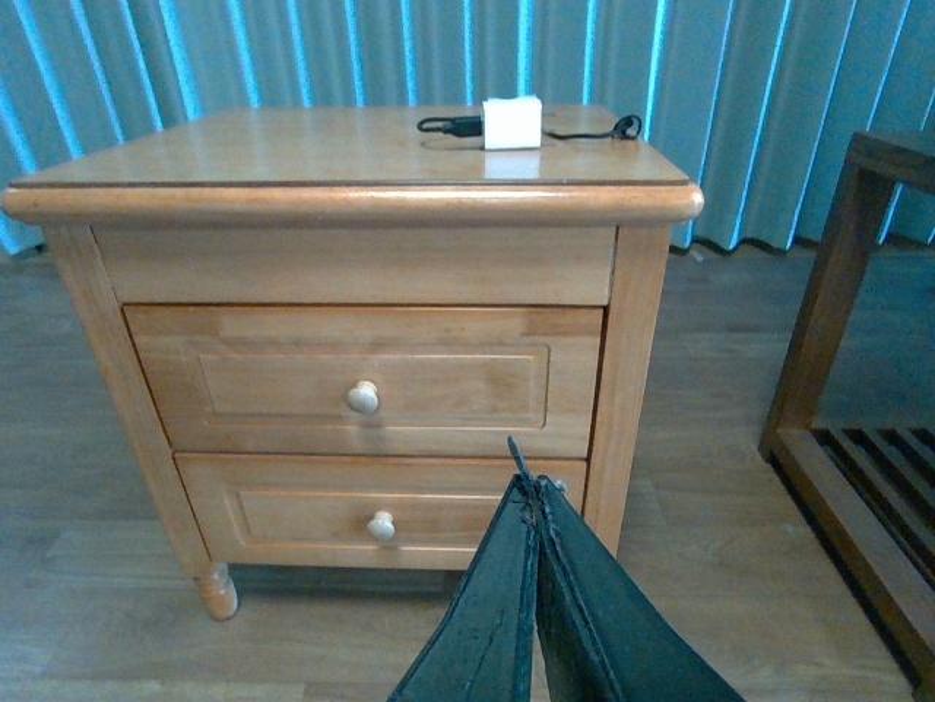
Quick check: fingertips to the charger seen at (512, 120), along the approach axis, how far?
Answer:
42.7 centimetres
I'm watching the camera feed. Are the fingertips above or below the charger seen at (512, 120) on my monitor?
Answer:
below
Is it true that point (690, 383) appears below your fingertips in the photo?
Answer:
no
